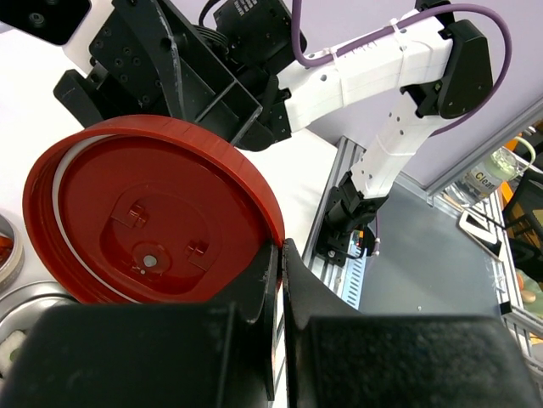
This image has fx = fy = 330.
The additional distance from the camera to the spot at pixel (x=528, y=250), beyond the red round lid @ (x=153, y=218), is 124.5 cm.
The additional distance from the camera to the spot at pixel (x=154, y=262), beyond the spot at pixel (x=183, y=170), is 3.0 cm.
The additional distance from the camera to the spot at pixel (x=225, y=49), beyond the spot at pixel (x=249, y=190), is 13.6 cm.
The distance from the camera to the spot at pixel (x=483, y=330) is 3.2 cm.
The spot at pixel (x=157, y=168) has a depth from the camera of 13.6 cm.
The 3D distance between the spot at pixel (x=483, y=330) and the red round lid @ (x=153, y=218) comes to 14.2 cm.
